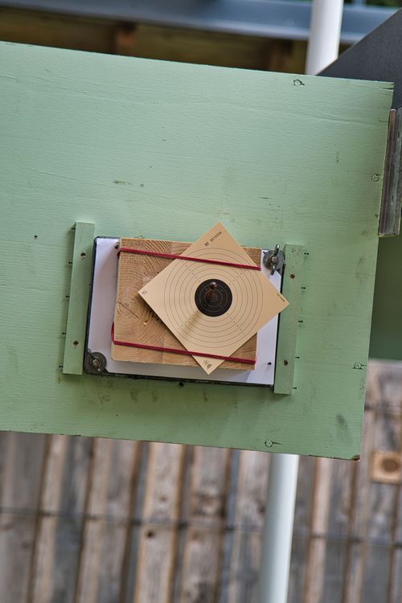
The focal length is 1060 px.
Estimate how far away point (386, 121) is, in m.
1.783
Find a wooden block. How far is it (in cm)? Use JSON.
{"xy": [142, 314], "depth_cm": 169.5}
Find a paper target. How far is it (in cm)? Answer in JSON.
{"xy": [213, 298], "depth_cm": 171.0}
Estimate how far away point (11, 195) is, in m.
1.726
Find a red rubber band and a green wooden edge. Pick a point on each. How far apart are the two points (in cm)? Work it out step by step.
Red rubber band: pixel (186, 258), depth ≈ 170.7 cm
Green wooden edge: pixel (79, 299), depth ≈ 173.1 cm
Difference in the image plane ≈ 18.8 cm
Depth difference = 173.1 - 170.7 = 2.4 cm
Straight-line distance = √(difference in the image plane² + depth difference²) = √(18.8² + 2.4²) = 19.0 cm
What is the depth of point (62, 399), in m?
1.740
